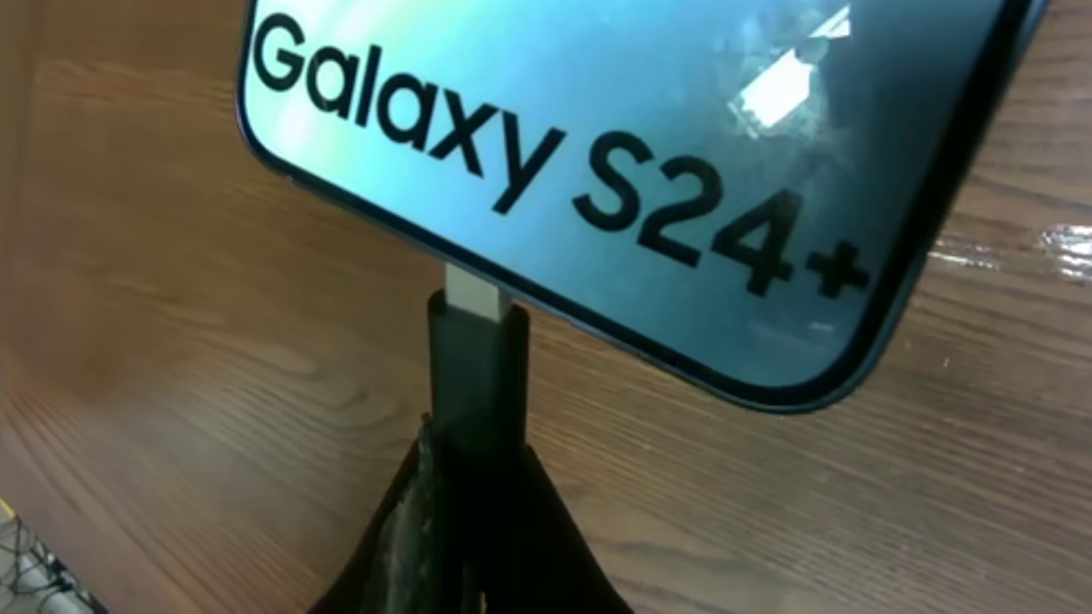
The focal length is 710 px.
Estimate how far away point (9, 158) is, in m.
0.708
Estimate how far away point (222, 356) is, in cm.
49.3
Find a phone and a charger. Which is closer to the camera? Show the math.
Phone: pixel (678, 44), depth ≈ 5.9 cm
Charger: pixel (481, 351), depth ≈ 8.3 cm
Compare the depths: 5.9 < 8.3
Closer: phone
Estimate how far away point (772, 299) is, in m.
0.057
